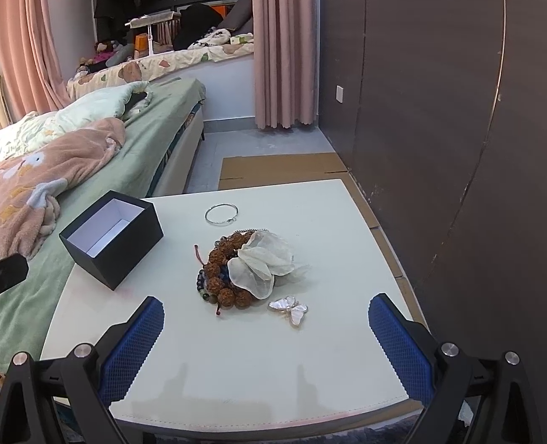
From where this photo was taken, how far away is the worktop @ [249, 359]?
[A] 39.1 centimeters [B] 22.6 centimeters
B
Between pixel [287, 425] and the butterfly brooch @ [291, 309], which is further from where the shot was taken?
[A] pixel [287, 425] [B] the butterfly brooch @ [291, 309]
B
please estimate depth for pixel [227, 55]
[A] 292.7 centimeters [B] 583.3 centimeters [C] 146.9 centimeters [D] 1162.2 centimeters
C
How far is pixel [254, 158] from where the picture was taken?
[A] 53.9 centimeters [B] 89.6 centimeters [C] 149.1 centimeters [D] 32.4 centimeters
C
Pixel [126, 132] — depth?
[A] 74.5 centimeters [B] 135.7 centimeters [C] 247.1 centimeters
A
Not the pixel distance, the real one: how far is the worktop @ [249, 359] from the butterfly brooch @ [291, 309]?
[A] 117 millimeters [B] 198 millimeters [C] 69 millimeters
C
